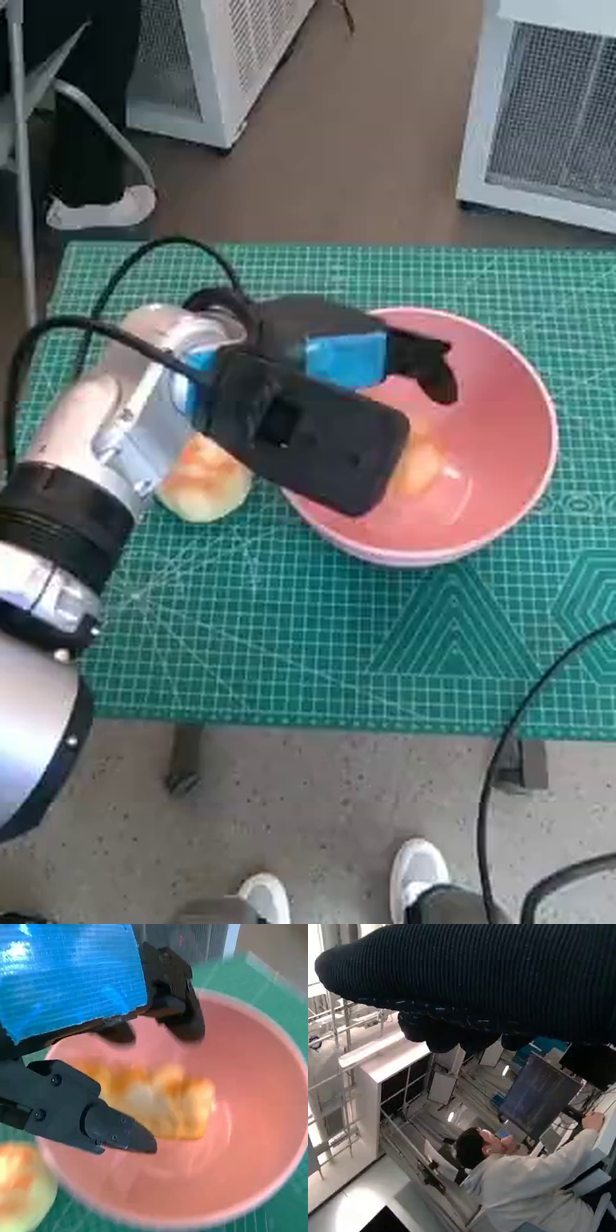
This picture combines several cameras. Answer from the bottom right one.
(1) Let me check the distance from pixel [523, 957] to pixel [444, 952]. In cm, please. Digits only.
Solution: 1.9
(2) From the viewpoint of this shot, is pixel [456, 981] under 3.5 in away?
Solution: yes
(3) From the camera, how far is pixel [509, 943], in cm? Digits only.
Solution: 6.1
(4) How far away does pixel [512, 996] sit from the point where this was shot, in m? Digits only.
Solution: 0.064
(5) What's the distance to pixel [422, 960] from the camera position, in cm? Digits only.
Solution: 6.9
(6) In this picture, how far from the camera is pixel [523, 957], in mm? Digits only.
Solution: 61
